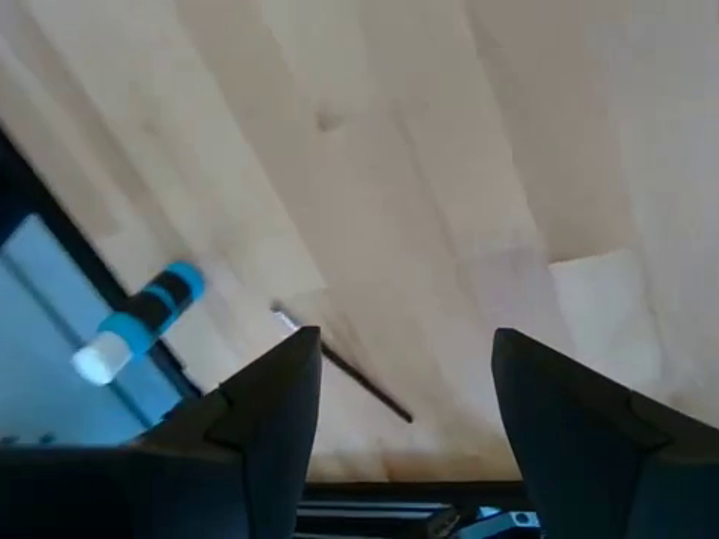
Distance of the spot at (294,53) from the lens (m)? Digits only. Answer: 0.255
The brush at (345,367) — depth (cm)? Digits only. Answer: 37.3
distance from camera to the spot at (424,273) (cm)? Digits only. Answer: 30.5
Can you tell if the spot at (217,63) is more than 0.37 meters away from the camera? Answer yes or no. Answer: No.
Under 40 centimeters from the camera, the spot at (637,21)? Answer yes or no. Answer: Yes.
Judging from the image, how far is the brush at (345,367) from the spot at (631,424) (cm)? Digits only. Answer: 31.8
